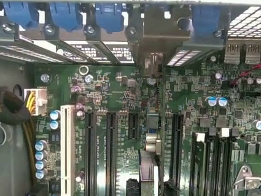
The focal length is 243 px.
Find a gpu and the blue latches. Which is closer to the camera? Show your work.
Gpu: pixel (150, 184), depth ≈ 13.5 cm
Blue latches: pixel (65, 15), depth ≈ 10.4 cm
Compare the depths: 10.4 < 13.5
Closer: blue latches
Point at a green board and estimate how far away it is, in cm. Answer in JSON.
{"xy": [121, 86], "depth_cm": 22.6}
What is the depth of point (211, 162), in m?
0.230
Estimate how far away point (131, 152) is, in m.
0.232
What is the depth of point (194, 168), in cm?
23.0
